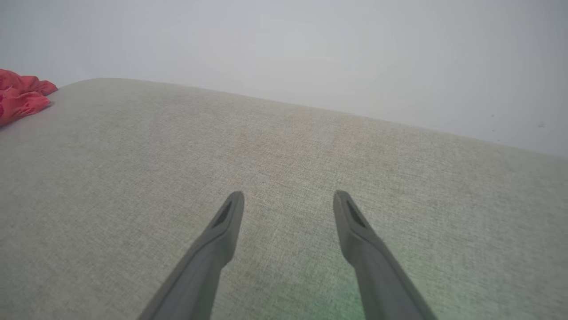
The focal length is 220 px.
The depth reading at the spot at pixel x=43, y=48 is 0.666 m.
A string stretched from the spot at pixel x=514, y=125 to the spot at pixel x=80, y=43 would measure 1.069 m.
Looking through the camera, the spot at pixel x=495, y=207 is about 0.148 m away.
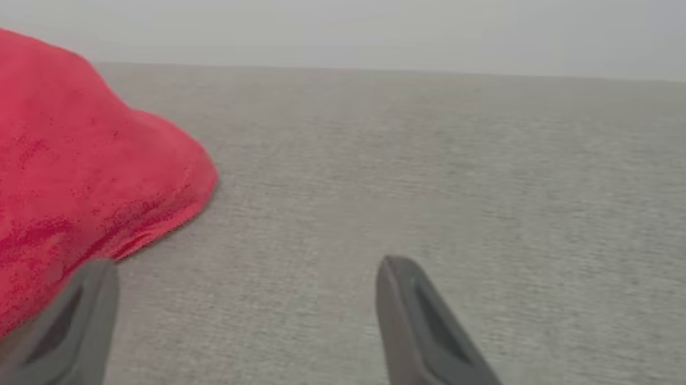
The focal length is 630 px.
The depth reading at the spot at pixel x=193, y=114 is 0.343 m.
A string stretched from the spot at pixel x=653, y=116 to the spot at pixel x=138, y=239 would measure 0.252 m.
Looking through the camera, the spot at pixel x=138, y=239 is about 0.244 m away.
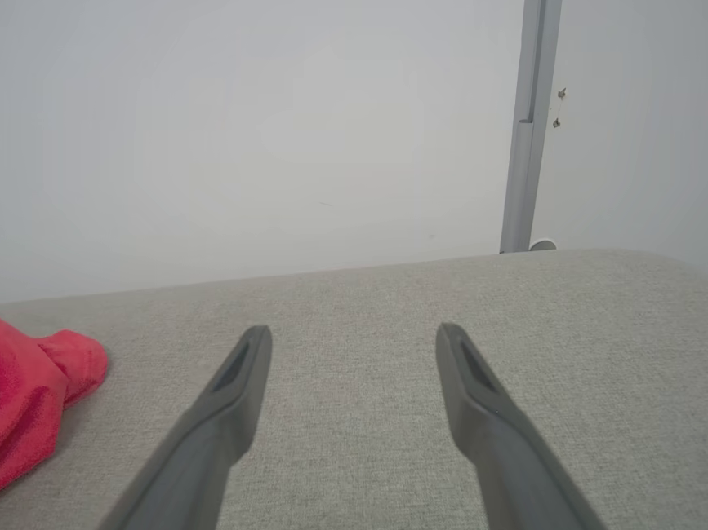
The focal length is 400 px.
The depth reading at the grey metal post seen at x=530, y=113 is 0.570 m.
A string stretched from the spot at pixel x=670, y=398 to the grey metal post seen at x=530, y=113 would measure 0.442 m.
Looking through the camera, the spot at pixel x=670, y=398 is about 0.247 m away.
